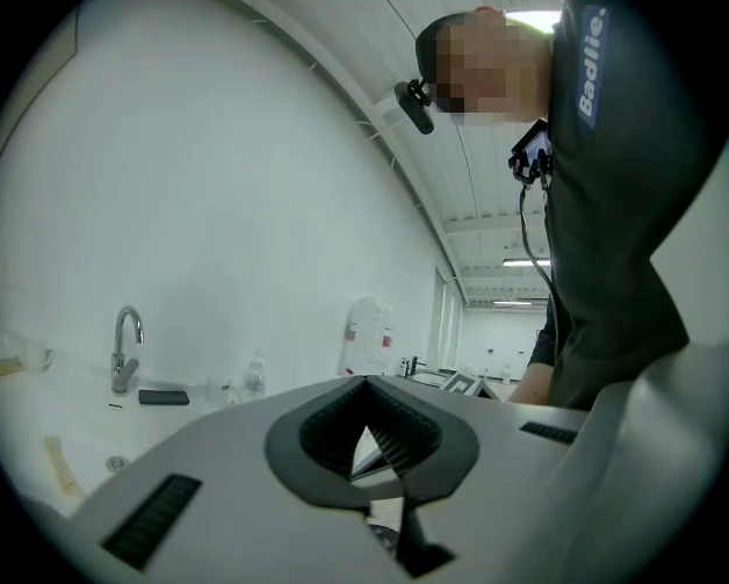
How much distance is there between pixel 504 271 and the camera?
11.359ft

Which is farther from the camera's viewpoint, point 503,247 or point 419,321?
point 503,247

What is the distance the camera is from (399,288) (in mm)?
1680

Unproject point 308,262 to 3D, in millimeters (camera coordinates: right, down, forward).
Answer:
(-282, -146, 849)

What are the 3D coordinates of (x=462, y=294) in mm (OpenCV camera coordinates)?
(2622, 60, 4333)

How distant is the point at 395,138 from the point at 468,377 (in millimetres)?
2039

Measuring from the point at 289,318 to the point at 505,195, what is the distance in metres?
2.938

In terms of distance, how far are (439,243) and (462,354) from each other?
297.3 cm

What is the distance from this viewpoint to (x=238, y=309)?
1.886 ft

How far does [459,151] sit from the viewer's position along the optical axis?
1.531 m

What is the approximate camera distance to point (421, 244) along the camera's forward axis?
2.324 meters

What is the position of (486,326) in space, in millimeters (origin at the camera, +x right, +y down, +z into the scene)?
(3249, 922, 4059)

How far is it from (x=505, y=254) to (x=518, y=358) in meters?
2.657

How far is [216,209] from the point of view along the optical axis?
49.6 cm

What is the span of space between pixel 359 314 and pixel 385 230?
85.6 centimetres

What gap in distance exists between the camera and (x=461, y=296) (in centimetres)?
442.0

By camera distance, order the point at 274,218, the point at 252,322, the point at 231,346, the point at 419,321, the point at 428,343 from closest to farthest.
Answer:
the point at 231,346 < the point at 252,322 < the point at 274,218 < the point at 419,321 < the point at 428,343

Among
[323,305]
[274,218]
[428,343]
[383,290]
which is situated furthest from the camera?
[428,343]

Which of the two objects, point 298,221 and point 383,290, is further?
point 383,290

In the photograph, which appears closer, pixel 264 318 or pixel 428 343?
pixel 264 318

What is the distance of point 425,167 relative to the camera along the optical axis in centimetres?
186.4

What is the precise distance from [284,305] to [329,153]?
100.0 cm

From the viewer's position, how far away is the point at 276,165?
685 millimetres
